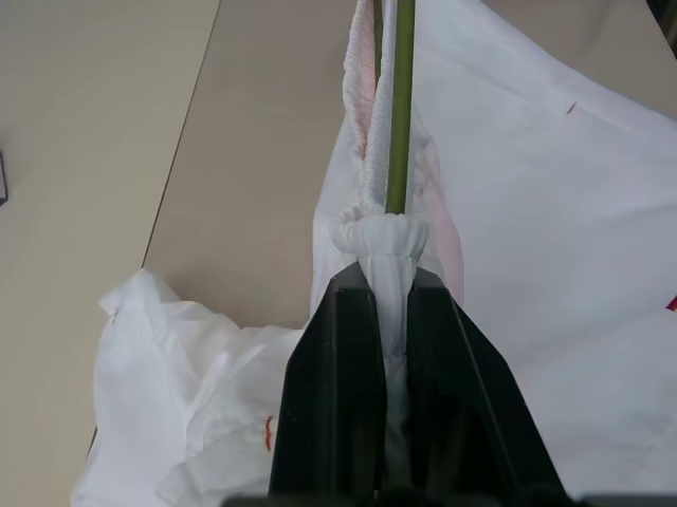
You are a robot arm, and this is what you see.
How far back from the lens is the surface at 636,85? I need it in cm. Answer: I'd say 26.6 centimetres.
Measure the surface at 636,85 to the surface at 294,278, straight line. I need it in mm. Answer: ~252 millimetres
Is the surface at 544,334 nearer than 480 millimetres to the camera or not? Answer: Yes.
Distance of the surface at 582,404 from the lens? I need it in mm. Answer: I'd estimate 191 millimetres.
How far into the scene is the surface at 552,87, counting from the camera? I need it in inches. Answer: The camera is 10.3 inches from the surface at 552,87.
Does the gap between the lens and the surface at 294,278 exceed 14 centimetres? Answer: Yes.
